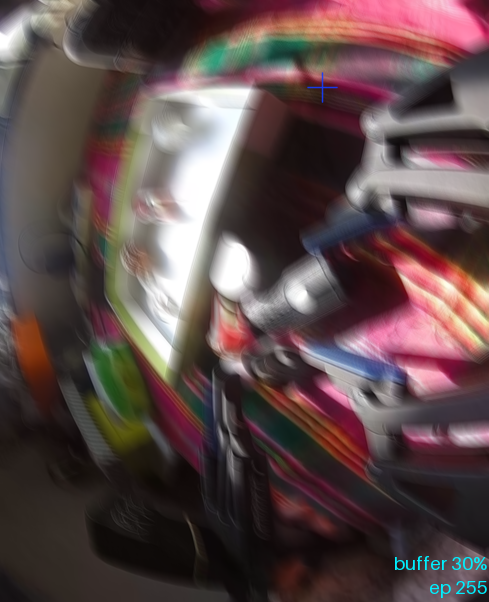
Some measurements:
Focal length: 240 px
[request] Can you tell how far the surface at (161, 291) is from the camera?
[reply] 24.4 centimetres
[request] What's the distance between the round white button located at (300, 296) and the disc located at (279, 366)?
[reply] 5.0 centimetres
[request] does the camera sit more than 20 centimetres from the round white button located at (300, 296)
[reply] no
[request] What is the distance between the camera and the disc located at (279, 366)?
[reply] 14.7 centimetres
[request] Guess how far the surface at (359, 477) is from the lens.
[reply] 14.4 centimetres
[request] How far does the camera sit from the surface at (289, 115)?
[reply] 11.7 centimetres
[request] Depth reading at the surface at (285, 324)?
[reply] 13.2 centimetres
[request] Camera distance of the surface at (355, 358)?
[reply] 8.9 centimetres
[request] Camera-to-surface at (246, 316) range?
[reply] 14.5 centimetres
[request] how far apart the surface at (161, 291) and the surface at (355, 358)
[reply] 20.7 centimetres
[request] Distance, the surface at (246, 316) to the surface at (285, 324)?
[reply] 2.5 centimetres
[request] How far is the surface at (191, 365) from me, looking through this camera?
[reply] 21.7 centimetres
